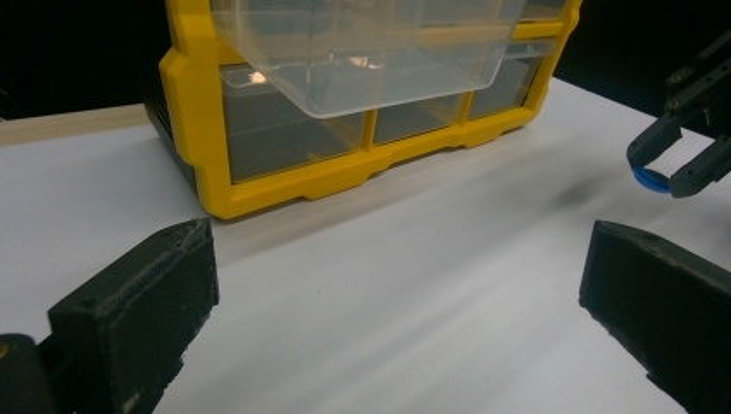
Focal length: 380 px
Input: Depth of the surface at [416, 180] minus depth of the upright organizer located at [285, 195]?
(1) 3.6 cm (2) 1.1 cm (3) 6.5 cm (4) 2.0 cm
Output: (3) 6.5 cm
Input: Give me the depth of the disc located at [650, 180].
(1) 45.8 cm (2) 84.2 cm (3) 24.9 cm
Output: (3) 24.9 cm
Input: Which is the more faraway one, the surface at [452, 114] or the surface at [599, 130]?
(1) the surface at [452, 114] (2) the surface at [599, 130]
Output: (2) the surface at [599, 130]
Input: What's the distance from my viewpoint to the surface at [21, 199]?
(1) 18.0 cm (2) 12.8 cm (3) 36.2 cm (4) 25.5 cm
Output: (4) 25.5 cm
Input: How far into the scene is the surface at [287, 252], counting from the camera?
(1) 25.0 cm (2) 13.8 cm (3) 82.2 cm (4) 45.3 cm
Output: (1) 25.0 cm
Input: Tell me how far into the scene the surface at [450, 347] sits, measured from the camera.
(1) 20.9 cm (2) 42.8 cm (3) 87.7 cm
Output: (1) 20.9 cm
